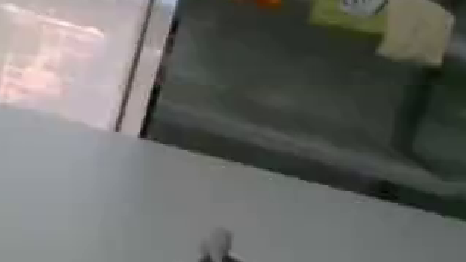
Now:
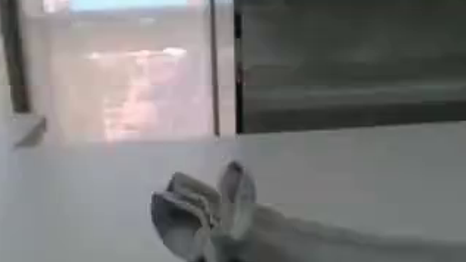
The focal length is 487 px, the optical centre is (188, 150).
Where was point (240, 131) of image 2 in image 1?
[143, 135]
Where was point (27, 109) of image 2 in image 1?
out of view
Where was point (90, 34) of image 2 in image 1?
out of view
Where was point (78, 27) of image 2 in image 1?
out of view
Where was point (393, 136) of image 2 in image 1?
[294, 188]
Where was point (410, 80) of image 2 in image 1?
[312, 137]
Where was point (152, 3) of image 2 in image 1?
out of view
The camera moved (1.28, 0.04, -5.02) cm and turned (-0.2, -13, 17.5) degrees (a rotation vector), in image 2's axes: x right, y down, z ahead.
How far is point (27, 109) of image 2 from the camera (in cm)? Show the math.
In image 1: out of view, so can't triangulate
Depth ≈ 177.8 cm
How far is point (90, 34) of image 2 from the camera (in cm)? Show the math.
In image 1: out of view, so can't triangulate
Depth ≈ 170.8 cm
